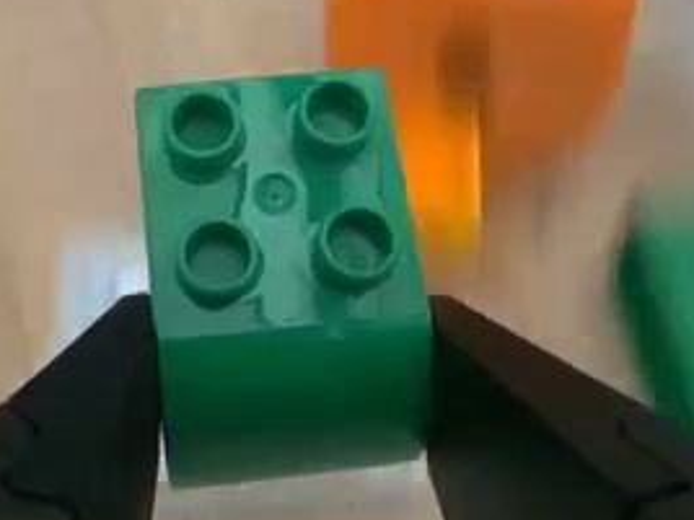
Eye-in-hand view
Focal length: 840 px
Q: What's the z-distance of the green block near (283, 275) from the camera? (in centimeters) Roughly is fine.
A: I'd estimate 10 cm.
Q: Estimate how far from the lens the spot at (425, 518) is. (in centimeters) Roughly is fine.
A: 21 cm.
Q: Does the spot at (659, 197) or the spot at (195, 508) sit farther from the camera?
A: The spot at (659, 197), it's more distant.
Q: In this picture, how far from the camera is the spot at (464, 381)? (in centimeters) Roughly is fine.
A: It's about 9 cm away.
